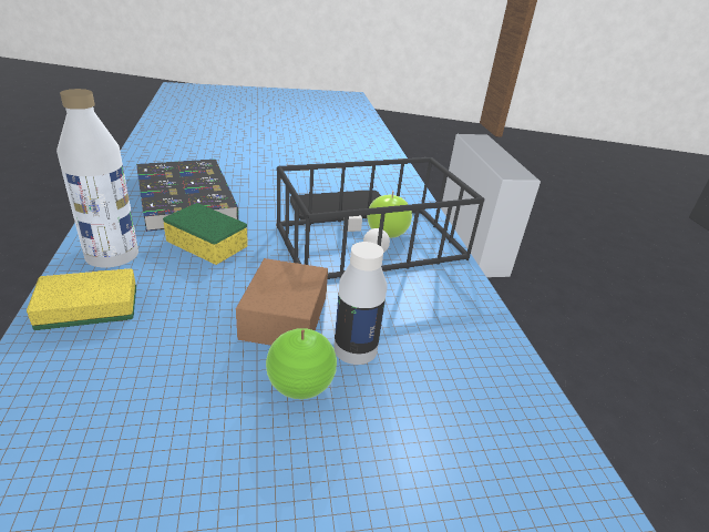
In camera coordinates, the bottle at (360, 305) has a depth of 454 millimeters.
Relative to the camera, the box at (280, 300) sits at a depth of 502 millimeters.
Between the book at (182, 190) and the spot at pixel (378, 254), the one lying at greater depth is the book at (182, 190).
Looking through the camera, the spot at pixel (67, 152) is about 519 millimeters away.
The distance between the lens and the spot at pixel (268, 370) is 433 millimeters.
